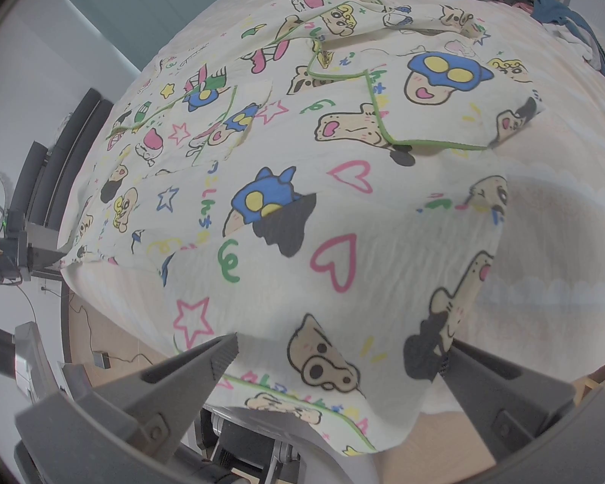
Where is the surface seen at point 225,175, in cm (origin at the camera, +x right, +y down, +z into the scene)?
(-4.9, -4.0, 11.5)

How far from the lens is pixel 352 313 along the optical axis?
0.239 feet

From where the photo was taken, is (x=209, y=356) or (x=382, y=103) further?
(x=382, y=103)

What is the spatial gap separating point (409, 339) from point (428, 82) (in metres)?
0.134

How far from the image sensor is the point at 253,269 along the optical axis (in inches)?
3.78

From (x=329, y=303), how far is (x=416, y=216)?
52 millimetres

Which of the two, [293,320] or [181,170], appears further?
[181,170]

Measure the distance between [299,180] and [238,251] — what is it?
0.047 meters

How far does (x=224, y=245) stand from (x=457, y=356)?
0.122 meters

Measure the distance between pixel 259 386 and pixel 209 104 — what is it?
0.222m

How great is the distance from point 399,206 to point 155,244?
15.7 centimetres

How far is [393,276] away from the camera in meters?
0.070

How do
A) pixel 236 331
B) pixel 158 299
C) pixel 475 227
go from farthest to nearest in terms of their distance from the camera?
pixel 158 299 > pixel 236 331 > pixel 475 227

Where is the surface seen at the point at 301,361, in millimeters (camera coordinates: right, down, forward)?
(-1, 55, 82)

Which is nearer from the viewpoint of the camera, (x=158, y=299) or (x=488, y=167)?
(x=488, y=167)

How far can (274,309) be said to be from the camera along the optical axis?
3.45 inches

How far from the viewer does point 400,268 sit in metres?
0.070

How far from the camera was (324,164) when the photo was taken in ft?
0.291

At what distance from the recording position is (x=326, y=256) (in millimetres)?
78

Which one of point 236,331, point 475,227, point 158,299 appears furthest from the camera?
point 158,299

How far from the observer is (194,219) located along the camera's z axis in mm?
116

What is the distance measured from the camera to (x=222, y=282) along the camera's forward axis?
0.331 ft

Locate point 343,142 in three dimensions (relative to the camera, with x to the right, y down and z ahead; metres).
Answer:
(0.020, -0.052, 0.093)
